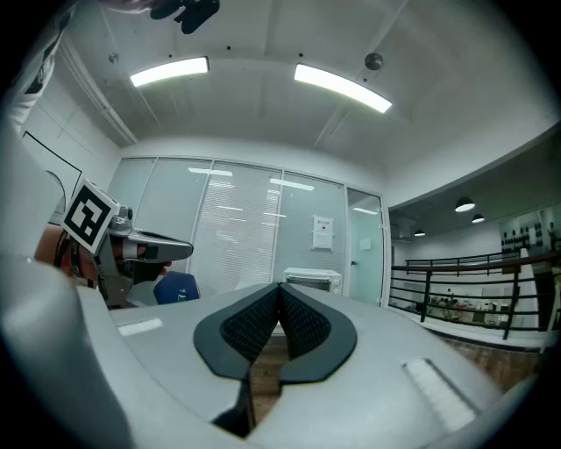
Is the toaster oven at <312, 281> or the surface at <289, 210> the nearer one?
the toaster oven at <312, 281>
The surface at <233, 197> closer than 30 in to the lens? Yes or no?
no
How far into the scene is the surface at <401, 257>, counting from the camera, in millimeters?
3390 mm
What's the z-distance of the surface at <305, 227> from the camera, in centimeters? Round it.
181 cm
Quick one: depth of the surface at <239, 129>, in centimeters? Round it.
196 cm
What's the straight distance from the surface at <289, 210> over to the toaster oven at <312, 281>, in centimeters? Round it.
112 cm
